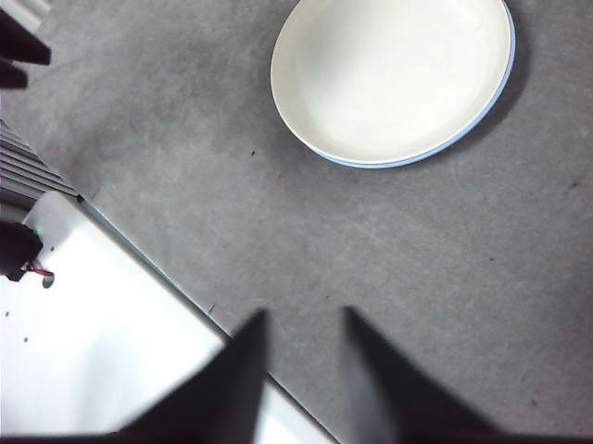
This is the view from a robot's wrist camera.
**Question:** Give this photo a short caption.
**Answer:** White blue-rimmed dish on a gray surface

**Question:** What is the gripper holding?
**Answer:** Nothing

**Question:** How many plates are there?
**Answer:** One

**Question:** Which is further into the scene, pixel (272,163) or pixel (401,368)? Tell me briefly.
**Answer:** I'd go with pixel (272,163).

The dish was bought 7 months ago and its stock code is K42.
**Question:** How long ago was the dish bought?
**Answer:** The dish was bought 7 months ago.

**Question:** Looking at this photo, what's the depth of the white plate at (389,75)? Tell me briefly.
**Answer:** It's 37.9 cm away.

